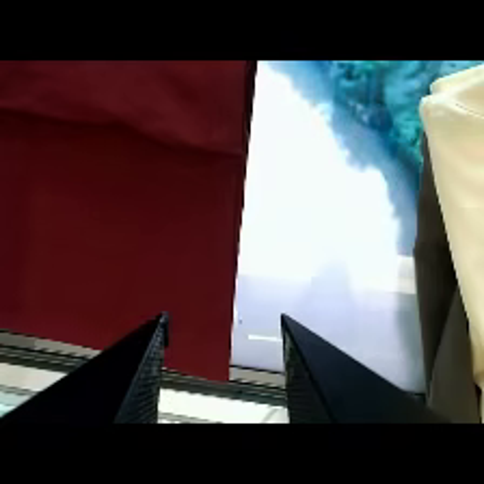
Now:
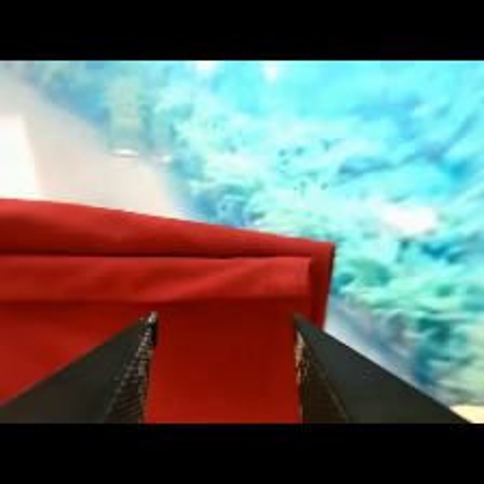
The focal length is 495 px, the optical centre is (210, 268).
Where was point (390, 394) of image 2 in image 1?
on the gripper
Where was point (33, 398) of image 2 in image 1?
on the gripper
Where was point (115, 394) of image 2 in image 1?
on the gripper
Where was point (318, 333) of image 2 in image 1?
on the gripper
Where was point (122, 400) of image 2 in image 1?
on the gripper
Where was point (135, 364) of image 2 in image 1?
on the gripper
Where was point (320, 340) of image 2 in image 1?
on the gripper
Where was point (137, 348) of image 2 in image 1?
on the gripper
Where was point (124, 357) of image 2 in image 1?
on the gripper
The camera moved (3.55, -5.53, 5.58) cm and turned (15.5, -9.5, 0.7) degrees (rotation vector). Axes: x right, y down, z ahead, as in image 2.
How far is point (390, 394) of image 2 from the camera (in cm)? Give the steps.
Match in image 1: it moves with the camera, so can't triangulate
Depth by eye ≈ 10.9 cm
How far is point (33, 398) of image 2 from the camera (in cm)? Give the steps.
Match in image 1: it moves with the camera, so can't triangulate
Depth by eye ≈ 10.7 cm
